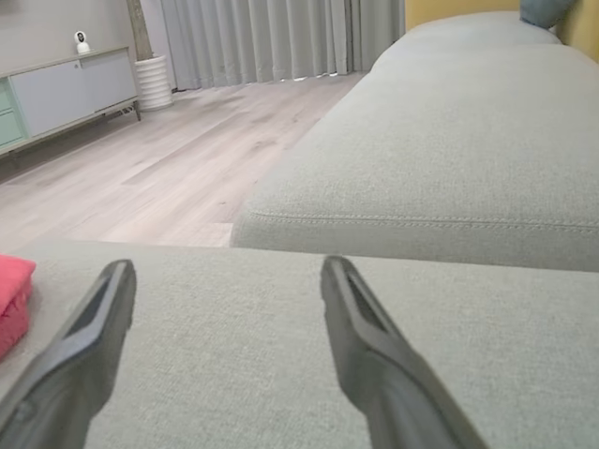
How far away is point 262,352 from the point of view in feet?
0.900

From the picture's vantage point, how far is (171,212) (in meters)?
1.513

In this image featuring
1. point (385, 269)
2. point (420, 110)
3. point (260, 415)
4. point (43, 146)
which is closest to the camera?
point (260, 415)

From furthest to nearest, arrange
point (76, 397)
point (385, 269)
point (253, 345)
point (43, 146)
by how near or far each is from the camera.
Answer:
point (43, 146), point (385, 269), point (253, 345), point (76, 397)

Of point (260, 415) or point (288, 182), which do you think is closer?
point (260, 415)

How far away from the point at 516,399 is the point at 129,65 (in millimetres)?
3180

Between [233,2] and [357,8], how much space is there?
3.189ft

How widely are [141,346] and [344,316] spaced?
23.6cm

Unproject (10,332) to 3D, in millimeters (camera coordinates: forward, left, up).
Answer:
(296, 202, -76)

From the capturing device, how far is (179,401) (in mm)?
242

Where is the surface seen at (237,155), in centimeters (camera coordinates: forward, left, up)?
(202.4, 27.3, 30.5)

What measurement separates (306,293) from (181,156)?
1904 millimetres

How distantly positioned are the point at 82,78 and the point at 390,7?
2162mm

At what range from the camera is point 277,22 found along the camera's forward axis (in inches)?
142.44

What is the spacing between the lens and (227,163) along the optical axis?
1.936 metres

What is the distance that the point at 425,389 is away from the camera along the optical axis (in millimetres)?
76

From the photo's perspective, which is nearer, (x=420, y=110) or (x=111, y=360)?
(x=111, y=360)

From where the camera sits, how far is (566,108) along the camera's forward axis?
73.5 centimetres

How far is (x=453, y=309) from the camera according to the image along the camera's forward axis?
0.305m

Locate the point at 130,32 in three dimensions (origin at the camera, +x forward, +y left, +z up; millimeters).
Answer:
(3388, 1278, 1469)

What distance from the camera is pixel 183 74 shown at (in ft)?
13.217

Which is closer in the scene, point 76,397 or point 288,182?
point 76,397

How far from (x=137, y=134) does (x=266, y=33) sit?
1.558m
